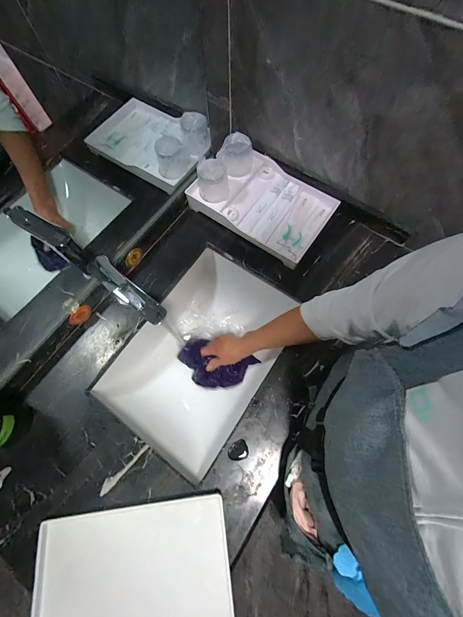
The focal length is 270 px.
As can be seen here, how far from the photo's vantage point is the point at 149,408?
0.652 meters

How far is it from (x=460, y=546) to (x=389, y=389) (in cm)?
10.4

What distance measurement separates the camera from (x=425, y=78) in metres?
0.402

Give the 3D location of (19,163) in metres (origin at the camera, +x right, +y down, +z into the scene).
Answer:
(-0.562, -0.383, 0.697)

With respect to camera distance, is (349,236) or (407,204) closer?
(407,204)

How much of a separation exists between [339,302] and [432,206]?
0.360m

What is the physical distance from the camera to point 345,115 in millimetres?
530

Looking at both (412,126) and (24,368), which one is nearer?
(412,126)

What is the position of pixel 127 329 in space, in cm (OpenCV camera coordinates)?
(-23.4, 4.5, 61.0)

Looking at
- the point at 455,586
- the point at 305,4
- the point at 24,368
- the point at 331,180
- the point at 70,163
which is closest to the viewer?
the point at 455,586

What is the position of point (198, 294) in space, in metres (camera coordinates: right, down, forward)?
(-0.093, -0.040, 0.759)

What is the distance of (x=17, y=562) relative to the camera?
1.597 feet

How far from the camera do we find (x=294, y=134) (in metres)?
0.622

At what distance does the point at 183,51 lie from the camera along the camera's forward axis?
0.630 m

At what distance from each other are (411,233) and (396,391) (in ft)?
1.724

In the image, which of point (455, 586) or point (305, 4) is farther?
point (305, 4)

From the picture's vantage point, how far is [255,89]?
0.585 m

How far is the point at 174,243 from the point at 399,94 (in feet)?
1.810

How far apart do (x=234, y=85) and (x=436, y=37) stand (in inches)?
15.52

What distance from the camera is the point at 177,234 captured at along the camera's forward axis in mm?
708

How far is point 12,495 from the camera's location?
517 millimetres

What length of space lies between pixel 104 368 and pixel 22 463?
0.709 ft

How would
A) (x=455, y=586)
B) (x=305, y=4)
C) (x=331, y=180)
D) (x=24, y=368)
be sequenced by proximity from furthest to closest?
(x=331, y=180)
(x=24, y=368)
(x=305, y=4)
(x=455, y=586)
